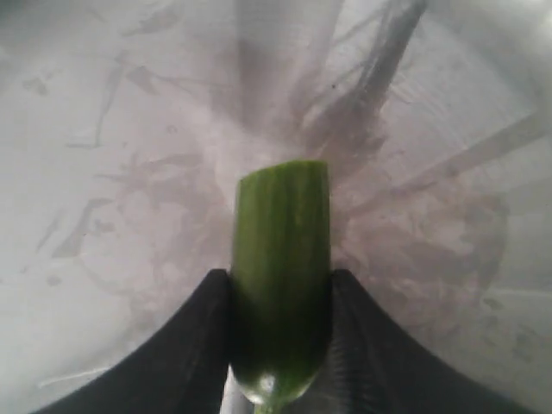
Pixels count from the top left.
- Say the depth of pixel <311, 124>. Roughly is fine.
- 14 cm
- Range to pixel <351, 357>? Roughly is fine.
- 7 cm
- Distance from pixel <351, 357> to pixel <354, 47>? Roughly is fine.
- 11 cm
